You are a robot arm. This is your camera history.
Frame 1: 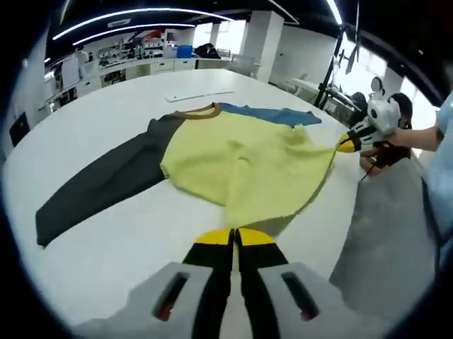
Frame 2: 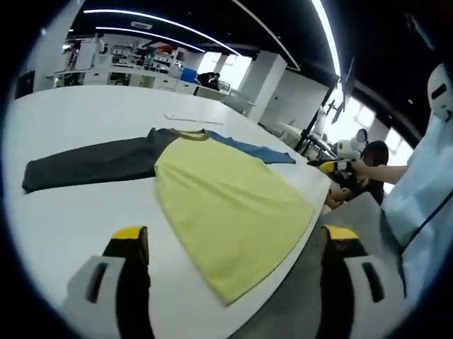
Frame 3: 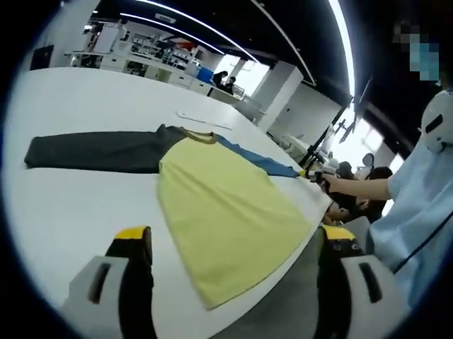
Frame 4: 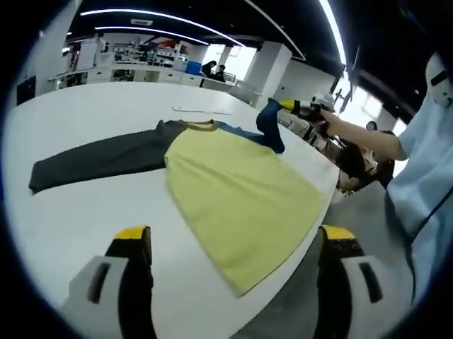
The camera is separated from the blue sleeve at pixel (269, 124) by 45.6cm.
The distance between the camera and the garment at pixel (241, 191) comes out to 27.8cm.
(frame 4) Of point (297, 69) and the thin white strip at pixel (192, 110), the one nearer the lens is the thin white strip at pixel (192, 110).
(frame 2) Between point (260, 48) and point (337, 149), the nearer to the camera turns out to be point (337, 149).
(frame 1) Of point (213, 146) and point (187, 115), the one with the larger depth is point (187, 115).
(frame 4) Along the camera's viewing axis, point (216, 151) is 36.1cm out.
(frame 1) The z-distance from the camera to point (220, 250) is 7.6cm.
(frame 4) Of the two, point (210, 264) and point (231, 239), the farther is point (231, 239).
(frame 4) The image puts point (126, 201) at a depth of 16.6cm.
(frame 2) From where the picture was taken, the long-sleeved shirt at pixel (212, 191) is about 28.3cm away.
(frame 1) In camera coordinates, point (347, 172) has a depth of 31.1cm.
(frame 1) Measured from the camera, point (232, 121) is 36.5cm away.
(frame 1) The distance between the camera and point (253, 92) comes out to 63.4cm.
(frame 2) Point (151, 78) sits 186.4cm from the camera.
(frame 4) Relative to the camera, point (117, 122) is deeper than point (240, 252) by 12.8cm.
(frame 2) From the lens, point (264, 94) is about 420.6cm away.
